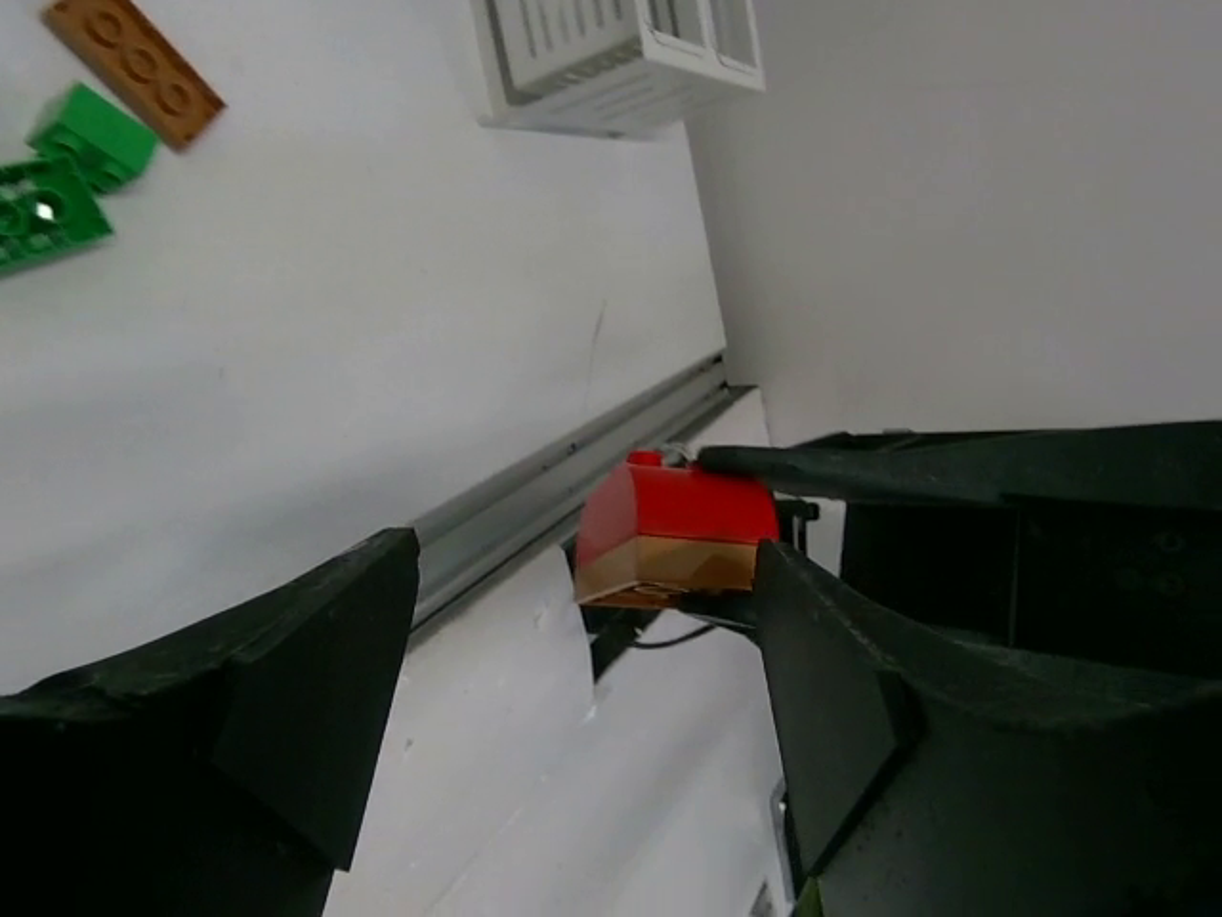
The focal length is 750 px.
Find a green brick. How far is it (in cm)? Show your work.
Location: (86, 128)
Edges: (77, 163), (116, 106)
Apparent span = sqrt((116 - 77)^2 + (163 - 106)^2) = 69 px
True span ≈ 2.6 cm
Distance = focal length * true span / apparent span = 750 * 2.6 / 69 = 28.3 cm
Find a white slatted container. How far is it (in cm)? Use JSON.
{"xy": [613, 67], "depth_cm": 43.9}
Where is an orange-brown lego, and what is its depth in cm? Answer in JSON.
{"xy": [111, 37], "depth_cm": 30.5}
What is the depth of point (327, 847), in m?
0.106
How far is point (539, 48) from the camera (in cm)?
46.7
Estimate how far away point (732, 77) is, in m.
0.524
